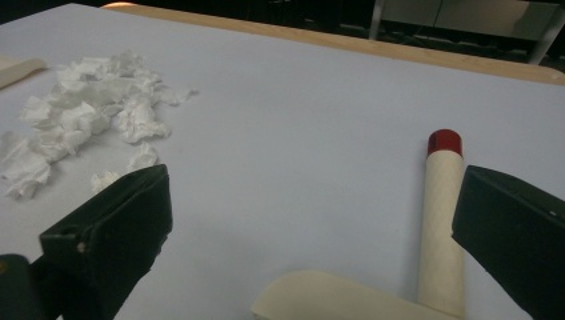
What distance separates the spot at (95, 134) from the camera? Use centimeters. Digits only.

25.4

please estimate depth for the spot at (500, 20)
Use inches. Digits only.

50.2

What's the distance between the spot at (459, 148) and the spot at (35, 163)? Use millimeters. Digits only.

326

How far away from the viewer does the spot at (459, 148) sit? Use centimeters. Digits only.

20.9

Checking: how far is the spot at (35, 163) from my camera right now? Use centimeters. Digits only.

22.8

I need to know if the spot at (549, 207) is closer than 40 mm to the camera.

No.

